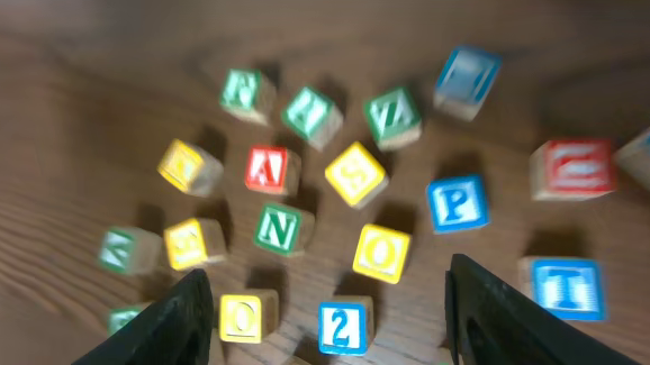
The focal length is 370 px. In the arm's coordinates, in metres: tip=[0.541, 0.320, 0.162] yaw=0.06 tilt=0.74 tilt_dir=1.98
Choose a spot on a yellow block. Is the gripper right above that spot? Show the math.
Yellow block: pixel (379, 263)
Where the gripper would land: (386, 274)
Error right in the picture ≈ -0.004 m
Error up in the picture ≈ 0.006 m
Picture right, in the arm's axes = (cos(yaw), sin(yaw)) = (cos(0.06), sin(0.06)) = (0.998, 0.060)
Picture up, in the arm's axes = (-sin(yaw), cos(yaw)) = (-0.060, 0.998)
Move = error right * picture right + error up * picture up = -0.004 * (0.998, 0.060) + 0.006 * (-0.060, 0.998) = (-0.004, 0.006) m
Target = tip + move = (0.541, 0.320) + (-0.004, 0.006) = (0.537, 0.326) m
Distance to move = sqrt((-0.004)^2 + 0.006^2) = 0.007 m
Lined up (within 0.02 m)? 0.007 < 0.02, so yes
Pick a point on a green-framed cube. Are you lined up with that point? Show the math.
Green-framed cube: pixel (286, 224)
Where the gripper would land: (386, 274)
Error right in the picture ≈ -0.066 m
Error up in the picture ≈ 0.031 m
Picture right, in the arm's axes = (cos(yaw), sin(yaw)) = (cos(0.06), sin(0.06)) = (0.998, 0.060)
Picture up, in the arm's axes = (-sin(yaw), cos(yaw)) = (-0.060, 0.998)
Move = error right * picture right + error up * picture up = -0.066 * (0.998, 0.060) + 0.031 * (-0.060, 0.998) = (-0.068, 0.027) m
Target = tip + move = (0.541, 0.320) + (-0.068, 0.027) = (0.473, 0.347) m
Distance to move = sqrt((-0.068)^2 + 0.027^2) = 0.073 m
Lined up (within 0.02 m)? 0.073 >= 0.02, so no
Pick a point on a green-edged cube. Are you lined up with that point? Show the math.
Green-edged cube: pixel (391, 111)
Where the gripper would land: (386, 274)
Error right in the picture ≈ 0.008 m
Error up in the picture ≈ 0.104 m
Picture right, in the arm's axes = (cos(yaw), sin(yaw)) = (cos(0.06), sin(0.06)) = (0.998, 0.060)
Picture up, in the arm's axes = (-sin(yaw), cos(yaw)) = (-0.060, 0.998)
Move = error right * picture right + error up * picture up = 0.008 * (0.998, 0.060) + 0.104 * (-0.060, 0.998) = (0.002, 0.104) m
Target = tip + move = (0.541, 0.320) + (0.002, 0.104) = (0.543, 0.424) m
Distance to move = sqrt(0.002^2 + 0.104^2) = 0.104 m
Lined up (within 0.02 m)? 0.104 >= 0.02, so no
